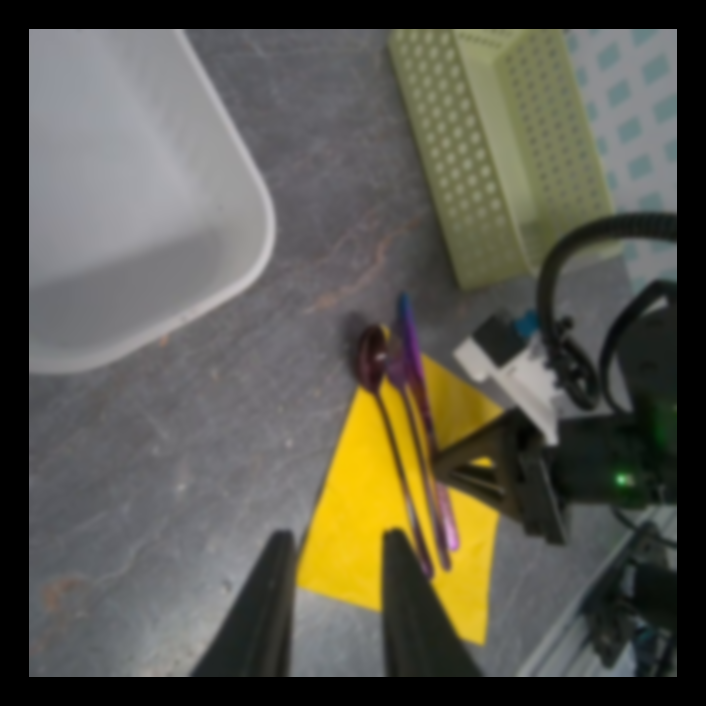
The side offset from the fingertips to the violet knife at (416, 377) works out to 76 mm right.
